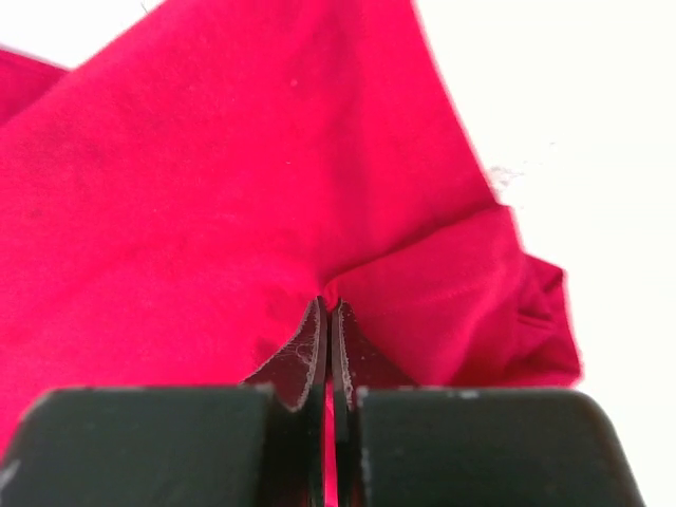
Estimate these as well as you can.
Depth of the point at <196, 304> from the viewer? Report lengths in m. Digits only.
0.162
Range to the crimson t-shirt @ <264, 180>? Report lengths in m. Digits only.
0.148
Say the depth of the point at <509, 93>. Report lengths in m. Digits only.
0.146
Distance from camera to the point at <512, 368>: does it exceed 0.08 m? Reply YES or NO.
YES
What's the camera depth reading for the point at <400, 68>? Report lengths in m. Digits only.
0.138
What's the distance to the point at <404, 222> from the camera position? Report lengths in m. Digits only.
0.155
